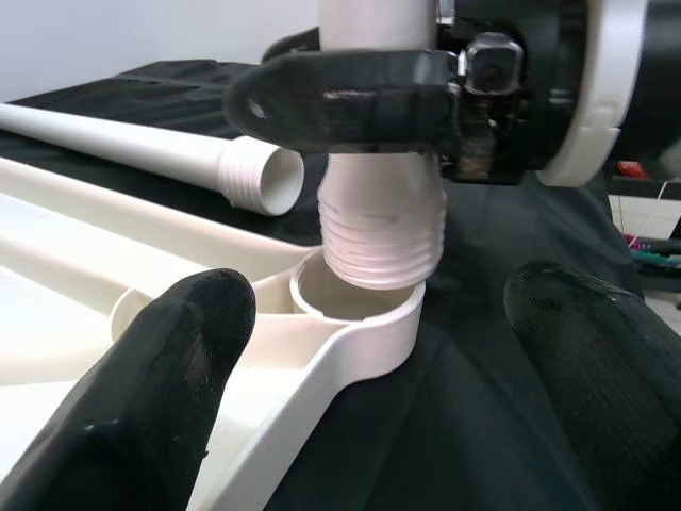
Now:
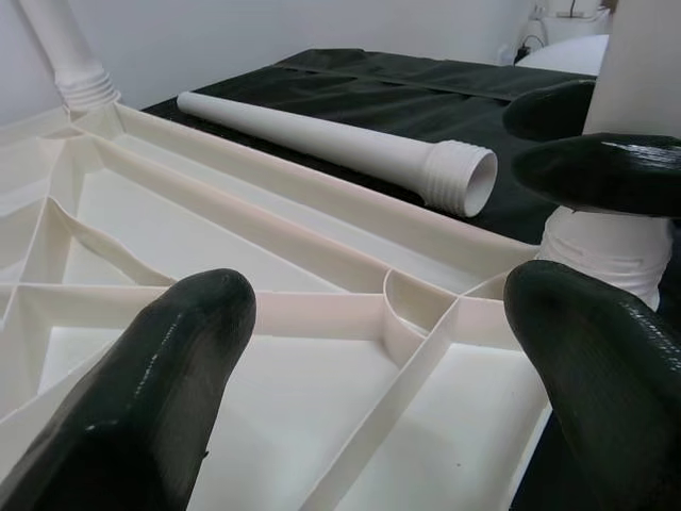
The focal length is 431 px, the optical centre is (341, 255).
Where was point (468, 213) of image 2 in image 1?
[273, 211]
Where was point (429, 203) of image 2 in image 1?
[233, 204]
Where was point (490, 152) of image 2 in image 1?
[282, 147]
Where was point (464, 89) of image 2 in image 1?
hidden
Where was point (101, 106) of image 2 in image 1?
out of view
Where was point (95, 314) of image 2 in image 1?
out of view
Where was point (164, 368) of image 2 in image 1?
on the gripper
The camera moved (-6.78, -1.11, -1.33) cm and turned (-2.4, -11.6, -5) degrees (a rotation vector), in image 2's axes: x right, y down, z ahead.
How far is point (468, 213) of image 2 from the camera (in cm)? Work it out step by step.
Same point in image 1: (273, 211)
Lens distortion: small
Corrected for the turn = (273, 211) rotated by (2.4, 11.6, 5) degrees = (365, 191)
Disparity in x = 365 − 468 = -103 px
Pixels from centre = 365 − 341 = 24 px
Depth = (focal length × move right − pixels from centre × move ahead) ÷ disparity = (431 × (-6.78) − 24 × (-1.33)) ÷ (-103) = (-2922.18 − (-31.92)) ÷ (-103) = -2890.26 ÷ (-103) = 28.1 cm
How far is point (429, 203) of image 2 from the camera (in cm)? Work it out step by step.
Same point in image 1: (233, 204)
Lens distortion: small
Corrected for the turn = (233, 204) rotated by (2.4, 11.6, 5) degrees = (327, 182)
Disparity in x = 327 − 429 = -102 px
Pixels from centre = 327 − 341 = -14 px
Depth = (focal length × move right − pixels from centre × move ahead) ÷ disparity = (431 × (-6.78) − (-14) × (-1.33)) ÷ (-102) = (-2922.18 − 18.62) ÷ (-102) = -2940.8 ÷ (-102) = 28.8 cm
